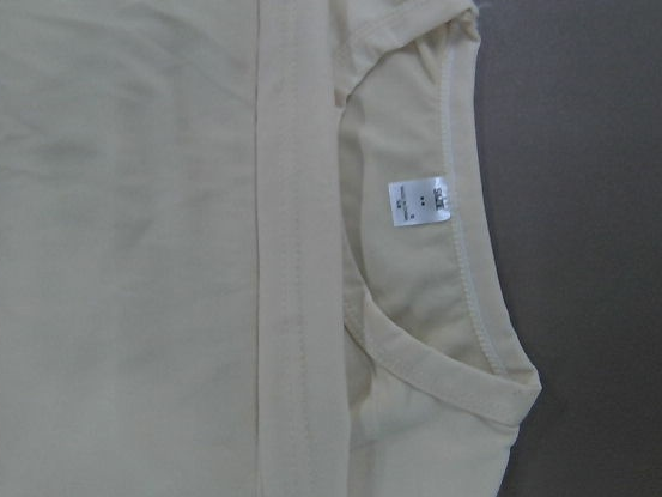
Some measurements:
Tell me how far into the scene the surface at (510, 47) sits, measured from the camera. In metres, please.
I'd say 0.257 m.

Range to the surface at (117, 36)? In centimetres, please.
Looks like 25.3 cm.

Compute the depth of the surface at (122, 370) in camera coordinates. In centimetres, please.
Depth: 23.9 cm.

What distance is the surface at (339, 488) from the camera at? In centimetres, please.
23.0 cm or so.

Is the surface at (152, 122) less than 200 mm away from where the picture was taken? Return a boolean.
false

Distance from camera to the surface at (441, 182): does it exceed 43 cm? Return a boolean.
false

